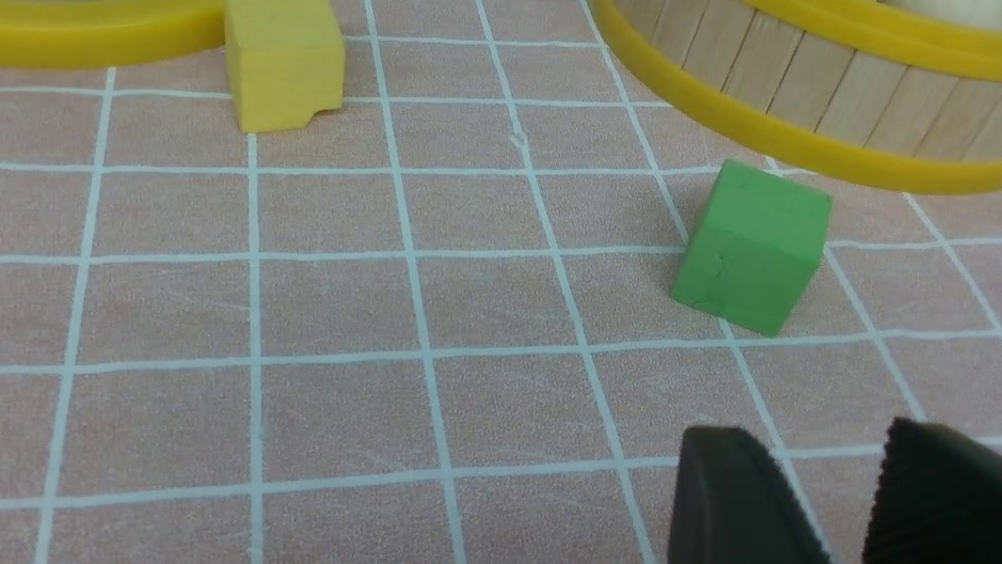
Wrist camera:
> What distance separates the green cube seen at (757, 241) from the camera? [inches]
approx. 11.7 inches
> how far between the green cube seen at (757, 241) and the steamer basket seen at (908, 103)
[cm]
approx. 10.8 centimetres
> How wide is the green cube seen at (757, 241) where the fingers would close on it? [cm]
approx. 3.8 centimetres
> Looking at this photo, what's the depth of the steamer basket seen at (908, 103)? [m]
approx. 0.357 metres
